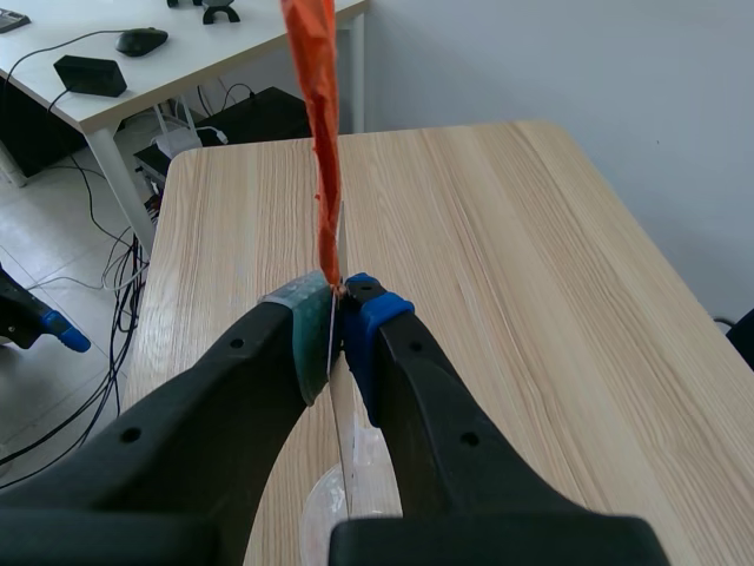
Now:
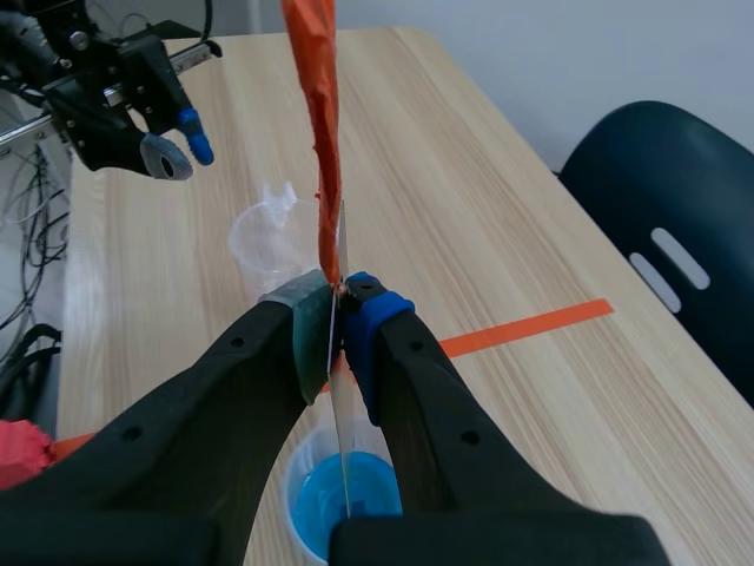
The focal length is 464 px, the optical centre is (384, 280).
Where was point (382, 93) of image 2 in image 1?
[501, 219]
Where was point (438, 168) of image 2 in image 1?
[578, 341]
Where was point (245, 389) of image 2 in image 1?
on the gripper
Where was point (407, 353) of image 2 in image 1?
on the gripper
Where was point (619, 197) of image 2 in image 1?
out of view
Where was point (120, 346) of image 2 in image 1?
out of view
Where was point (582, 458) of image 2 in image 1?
out of view
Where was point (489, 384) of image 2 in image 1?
out of view
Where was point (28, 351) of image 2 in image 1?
hidden
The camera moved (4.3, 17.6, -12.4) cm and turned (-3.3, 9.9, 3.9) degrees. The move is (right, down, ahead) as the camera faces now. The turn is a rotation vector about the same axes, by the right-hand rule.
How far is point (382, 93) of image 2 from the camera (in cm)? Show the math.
Match in image 1: (501, 219)
Lens distortion: small
With the camera's turn undone = (501, 219) rotated by (3.3, -9.9, -3.9) degrees = (414, 189)
Parallax in y = 189 − 93 = 96 px
Pixels from centre = 189 − 280 = -91 px
Depth = (focal length × move down − pixels from centre × move ahead) / parallax = (464 × 17.6 − (-91) × (-12.4)) / 96 = (8166.4 − 1128.4) / 96 = 7038 / 96 = 73.3 cm
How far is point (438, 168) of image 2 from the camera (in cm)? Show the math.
Match in image 1: (578, 341)
Lens distortion: small
With the camera's turn undone = (578, 341) rotated by (3.3, -9.9, -3.9) degrees = (491, 301)
Parallax in y = 301 − 168 = 133 px
Pixels from centre = 301 − 280 = 21 px
Depth = (focal length × move down − pixels from centre × move ahead) / parallax = (464 × 17.6 − 21 × (-12.4)) / 133 = (8166.4 − (-260.4)) / 133 = 8426.8 / 133 = 63.4 cm
